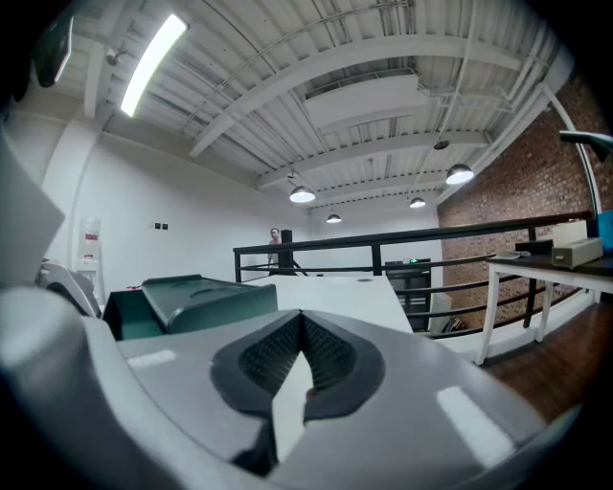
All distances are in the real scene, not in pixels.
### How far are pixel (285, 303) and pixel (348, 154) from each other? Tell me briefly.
~8.8 feet

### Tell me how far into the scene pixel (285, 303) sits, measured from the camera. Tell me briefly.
1.4 feet.

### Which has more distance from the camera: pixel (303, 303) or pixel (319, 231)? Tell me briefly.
It would be pixel (319, 231).

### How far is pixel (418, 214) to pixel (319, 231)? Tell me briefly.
12.0 feet or so.

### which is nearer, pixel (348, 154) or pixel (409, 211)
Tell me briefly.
That would be pixel (348, 154).

